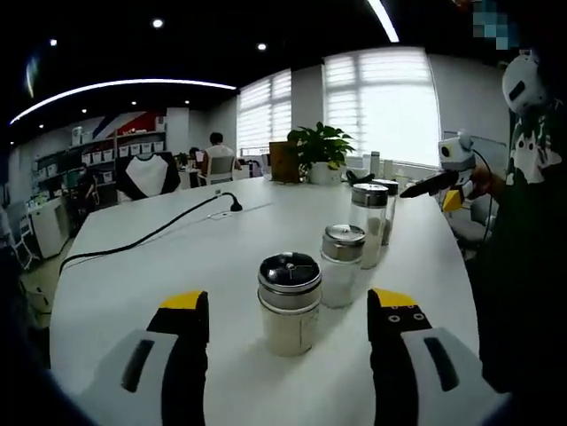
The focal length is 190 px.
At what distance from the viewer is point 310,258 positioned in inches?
5.13

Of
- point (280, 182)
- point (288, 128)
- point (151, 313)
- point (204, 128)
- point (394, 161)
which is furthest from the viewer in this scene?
point (204, 128)

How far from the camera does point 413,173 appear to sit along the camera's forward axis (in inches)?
75.99

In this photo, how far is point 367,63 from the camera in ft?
6.219

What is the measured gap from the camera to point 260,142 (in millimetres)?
3686

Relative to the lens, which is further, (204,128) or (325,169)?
(204,128)

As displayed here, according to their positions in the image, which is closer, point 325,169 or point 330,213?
point 330,213

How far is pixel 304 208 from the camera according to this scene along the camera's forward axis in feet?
1.865

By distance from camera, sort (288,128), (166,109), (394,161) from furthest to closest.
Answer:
(166,109)
(288,128)
(394,161)

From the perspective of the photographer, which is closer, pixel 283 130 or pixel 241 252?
pixel 241 252

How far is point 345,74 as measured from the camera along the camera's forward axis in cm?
216.8

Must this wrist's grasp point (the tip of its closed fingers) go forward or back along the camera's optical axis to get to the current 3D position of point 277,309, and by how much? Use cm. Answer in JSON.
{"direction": "back", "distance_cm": 1.8}

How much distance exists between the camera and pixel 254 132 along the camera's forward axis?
3725 millimetres

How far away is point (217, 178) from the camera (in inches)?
99.44

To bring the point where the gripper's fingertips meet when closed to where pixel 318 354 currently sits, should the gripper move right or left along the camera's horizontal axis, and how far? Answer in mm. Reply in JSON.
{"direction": "right", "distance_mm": 28}

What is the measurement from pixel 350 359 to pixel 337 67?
3216mm

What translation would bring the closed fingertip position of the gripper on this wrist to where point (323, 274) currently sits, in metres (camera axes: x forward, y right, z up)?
(0.055, 0.037, -0.014)

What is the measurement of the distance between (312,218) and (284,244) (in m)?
0.160

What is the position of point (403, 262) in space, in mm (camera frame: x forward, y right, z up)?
(263, 192, -86)

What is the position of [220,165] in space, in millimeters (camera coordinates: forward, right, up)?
(2470, -992, 648)

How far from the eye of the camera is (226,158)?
2.482 m

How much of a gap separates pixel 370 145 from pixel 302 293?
8.558 ft

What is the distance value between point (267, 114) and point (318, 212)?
3.475m

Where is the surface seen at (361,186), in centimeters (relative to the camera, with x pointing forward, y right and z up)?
(24.1, 9.9, 3.3)

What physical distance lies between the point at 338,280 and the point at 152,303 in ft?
0.729

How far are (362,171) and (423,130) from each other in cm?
157.4

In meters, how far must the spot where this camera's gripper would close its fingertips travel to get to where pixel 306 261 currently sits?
0.021
